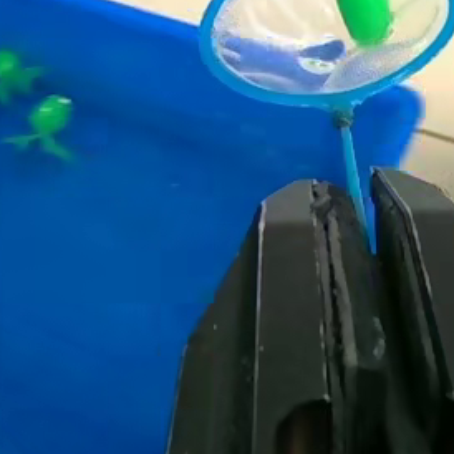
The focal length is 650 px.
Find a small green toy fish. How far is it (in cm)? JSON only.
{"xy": [48, 120], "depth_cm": 32.7}
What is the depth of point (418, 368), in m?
0.062
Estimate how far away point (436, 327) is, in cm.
6.1
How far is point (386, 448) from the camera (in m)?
0.062
